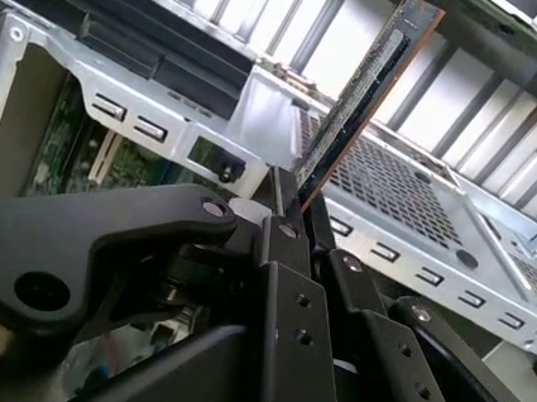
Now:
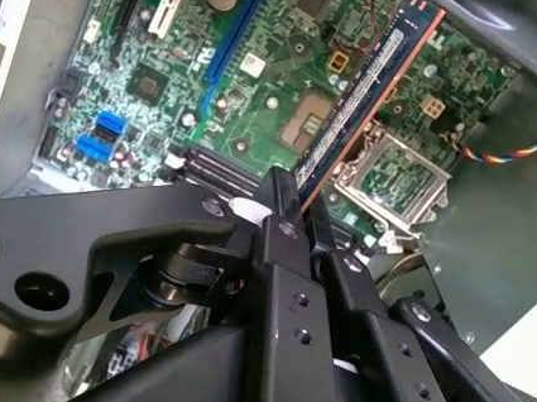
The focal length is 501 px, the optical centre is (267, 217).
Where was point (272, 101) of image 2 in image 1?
hidden
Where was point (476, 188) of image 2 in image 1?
hidden
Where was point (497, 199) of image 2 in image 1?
hidden
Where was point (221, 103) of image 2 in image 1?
hidden
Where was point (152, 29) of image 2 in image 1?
[90, 176]
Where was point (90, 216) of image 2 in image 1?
on the gripper
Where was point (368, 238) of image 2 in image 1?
hidden
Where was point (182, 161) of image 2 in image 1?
hidden
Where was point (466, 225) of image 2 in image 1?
hidden
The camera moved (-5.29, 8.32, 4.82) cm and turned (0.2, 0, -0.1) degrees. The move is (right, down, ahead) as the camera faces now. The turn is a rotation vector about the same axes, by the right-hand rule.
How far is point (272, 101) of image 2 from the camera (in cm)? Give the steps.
In image 1: hidden, so can't triangulate
Estimated depth ≈ 32.2 cm
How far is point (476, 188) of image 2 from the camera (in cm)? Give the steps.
In image 1: hidden, so can't triangulate
Estimated depth ≈ 30.5 cm
